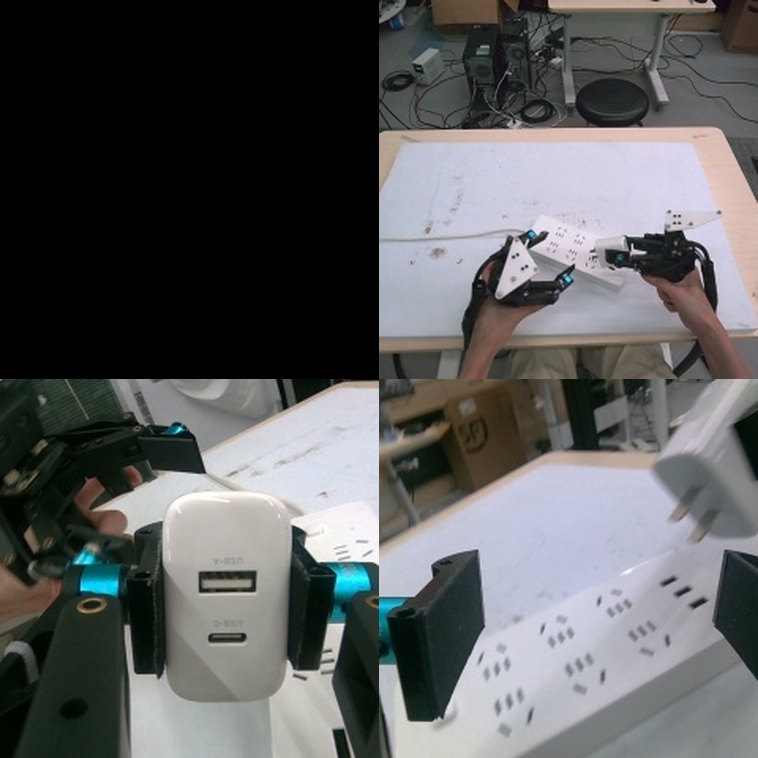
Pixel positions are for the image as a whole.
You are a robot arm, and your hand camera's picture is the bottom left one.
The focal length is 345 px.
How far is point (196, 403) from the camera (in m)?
1.776
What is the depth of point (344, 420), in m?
0.486
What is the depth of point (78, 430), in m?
0.218
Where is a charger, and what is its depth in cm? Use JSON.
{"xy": [226, 596], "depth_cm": 9.2}
